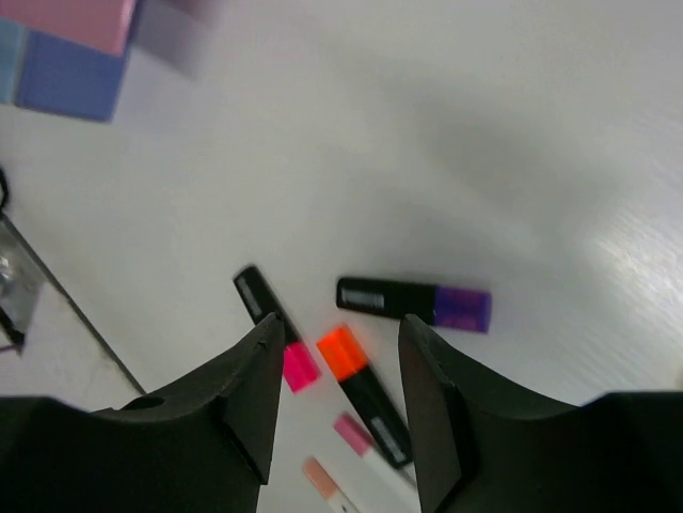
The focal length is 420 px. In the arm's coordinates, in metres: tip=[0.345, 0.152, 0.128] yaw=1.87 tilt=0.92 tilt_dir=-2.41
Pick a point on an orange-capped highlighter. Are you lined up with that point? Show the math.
Orange-capped highlighter: at (345, 357)
Going straight down, the gripper lands at: (442, 286)
Error right in the picture ~ -0.069 m
Error up in the picture ~ -0.053 m
Picture right, in the arm's axes = (cos(yaw), sin(yaw)) = (cos(1.87), sin(1.87)) = (-0.295, 0.956)
Picture up, in the arm's axes = (-sin(yaw), cos(yaw)) = (-0.956, -0.295)
Move = error right * picture right + error up * picture up = -0.069 * (-0.295, 0.956) + (-0.053) * (-0.956, -0.295) = (0.071, -0.050) m
New position = tip + move = (0.345, 0.152) + (0.071, -0.050) = (0.416, 0.102) m
Distance to move = sqrt(0.071**2 + (-0.050)**2) = 0.087 m
Lined up (within 0.02 m)? 0.087 >= 0.02, so no
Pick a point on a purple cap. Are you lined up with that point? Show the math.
Purple cap: at (461, 309)
Going straight down, the gripper lands at: (442, 286)
Error right in the picture ~ 0.013 m
Error up in the picture ~ -0.013 m
Picture right, in the arm's axes = (cos(yaw), sin(yaw)) = (cos(1.87), sin(1.87)) = (-0.295, 0.956)
Picture up, in the arm's axes = (-sin(yaw), cos(yaw)) = (-0.956, -0.295)
Move = error right * picture right + error up * picture up = 0.013 * (-0.295, 0.956) + (-0.013) * (-0.956, -0.295) = (0.009, 0.016) m
New position = tip + move = (0.345, 0.152) + (0.009, 0.016) = (0.354, 0.168) m
Distance to move = sqrt(0.009**2 + 0.016**2) = 0.018 m
Lined up (within 0.02 m)? 0.018 < 0.02, so yes
